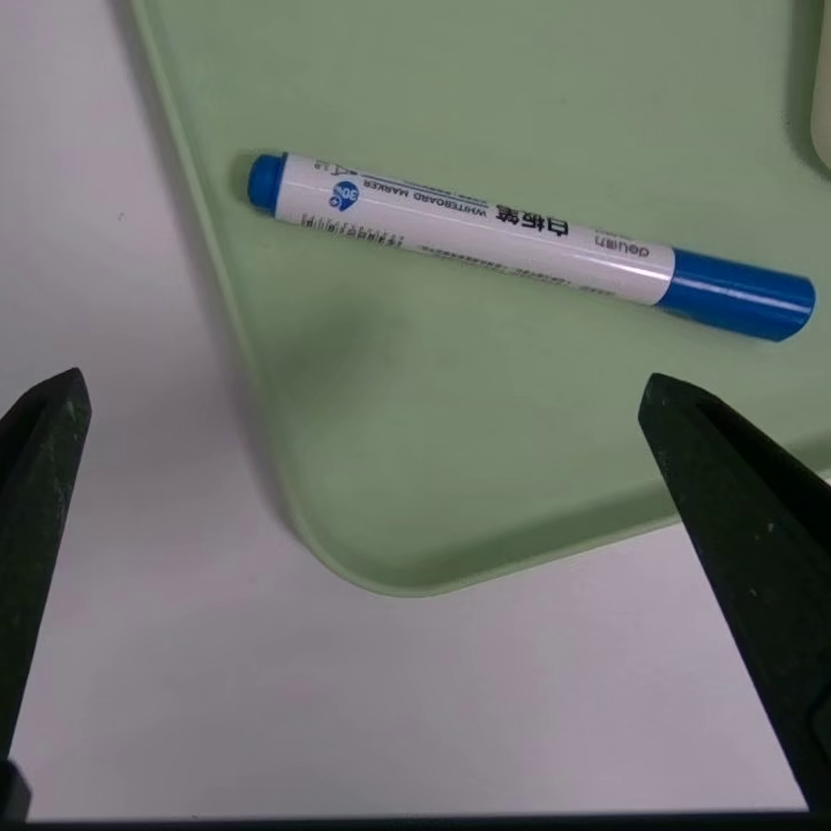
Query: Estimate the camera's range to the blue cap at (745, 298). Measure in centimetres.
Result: 18.6 cm.
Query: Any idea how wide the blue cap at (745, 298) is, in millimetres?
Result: 17 mm.
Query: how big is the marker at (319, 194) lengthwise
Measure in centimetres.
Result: 14.5 cm.
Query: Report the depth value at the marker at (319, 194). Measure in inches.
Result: 7.0 in.
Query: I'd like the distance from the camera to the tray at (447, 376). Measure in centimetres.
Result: 20.1 cm.
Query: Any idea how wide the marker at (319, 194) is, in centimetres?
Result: 1.5 cm.
